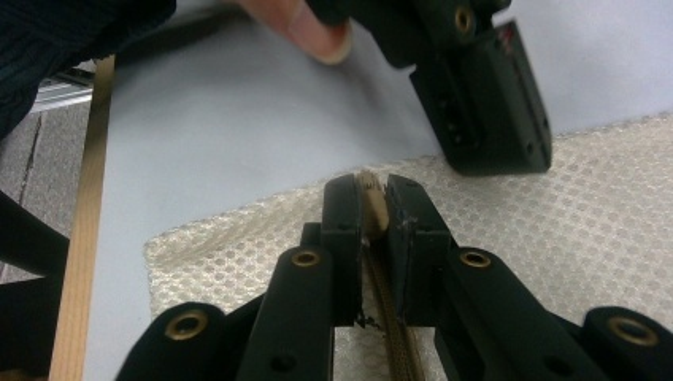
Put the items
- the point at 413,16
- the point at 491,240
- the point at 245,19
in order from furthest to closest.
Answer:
the point at 245,19 > the point at 491,240 > the point at 413,16

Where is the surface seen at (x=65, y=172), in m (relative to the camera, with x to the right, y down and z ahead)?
(-0.715, -0.047, 0.906)

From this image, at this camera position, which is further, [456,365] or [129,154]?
[129,154]

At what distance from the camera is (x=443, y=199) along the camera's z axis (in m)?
0.116

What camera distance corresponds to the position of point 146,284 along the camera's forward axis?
11.9 centimetres

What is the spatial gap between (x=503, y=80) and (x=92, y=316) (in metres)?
0.143

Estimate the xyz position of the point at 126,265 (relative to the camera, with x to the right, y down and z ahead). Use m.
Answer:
(-0.075, 0.027, 0.123)

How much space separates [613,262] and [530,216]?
0.083ft

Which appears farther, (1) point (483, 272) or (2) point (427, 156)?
(2) point (427, 156)

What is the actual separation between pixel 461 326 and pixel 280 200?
0.217ft

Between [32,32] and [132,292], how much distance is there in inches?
4.17

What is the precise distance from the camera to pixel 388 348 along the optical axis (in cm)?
8.0

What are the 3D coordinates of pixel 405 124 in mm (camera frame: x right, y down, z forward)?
(27, -26, 136)

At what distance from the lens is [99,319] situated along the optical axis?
0.115 m

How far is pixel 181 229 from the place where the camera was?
0.116 metres

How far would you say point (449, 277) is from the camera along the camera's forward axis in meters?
0.065

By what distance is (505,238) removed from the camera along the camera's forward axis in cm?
10.9

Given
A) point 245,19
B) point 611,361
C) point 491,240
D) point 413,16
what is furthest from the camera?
point 245,19

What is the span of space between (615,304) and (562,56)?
4.05 inches

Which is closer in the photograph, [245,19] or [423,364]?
[423,364]

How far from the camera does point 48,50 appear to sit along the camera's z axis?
0.137m

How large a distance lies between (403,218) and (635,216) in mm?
85

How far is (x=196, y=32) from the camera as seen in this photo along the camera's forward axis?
17.8 cm
